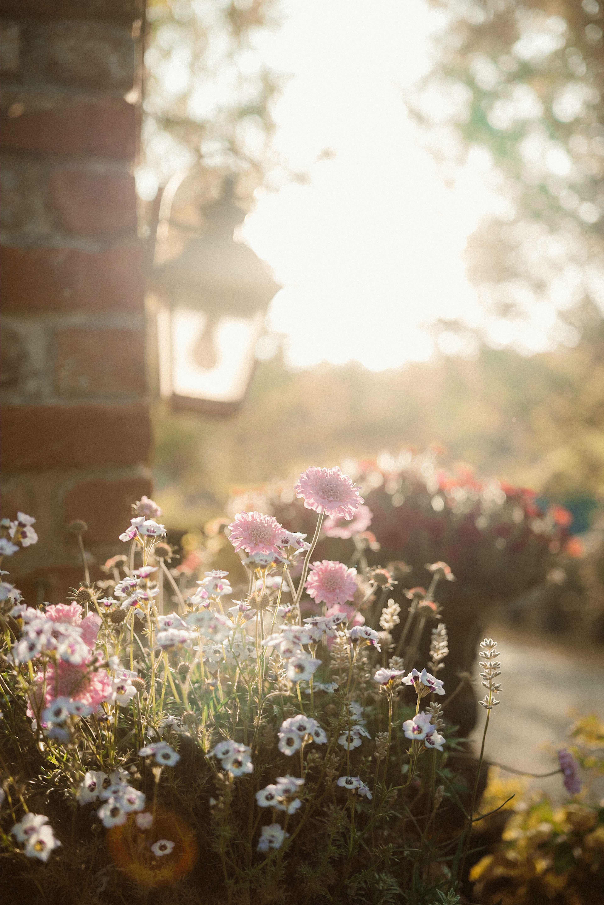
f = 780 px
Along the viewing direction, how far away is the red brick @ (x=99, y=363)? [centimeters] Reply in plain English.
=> 86.0 centimeters, roughly.
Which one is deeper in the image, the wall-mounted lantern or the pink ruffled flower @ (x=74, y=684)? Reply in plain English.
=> Looks like the wall-mounted lantern.
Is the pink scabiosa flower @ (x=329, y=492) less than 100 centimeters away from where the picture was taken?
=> Yes
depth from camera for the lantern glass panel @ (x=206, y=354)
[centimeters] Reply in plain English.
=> Maybe 124.4 centimeters.
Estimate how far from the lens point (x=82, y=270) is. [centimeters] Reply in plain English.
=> It's 85.6 centimeters away.
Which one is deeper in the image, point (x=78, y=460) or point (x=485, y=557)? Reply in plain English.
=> Point (x=485, y=557) is further.
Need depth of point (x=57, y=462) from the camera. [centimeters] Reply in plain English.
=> 84.7 centimeters or so.
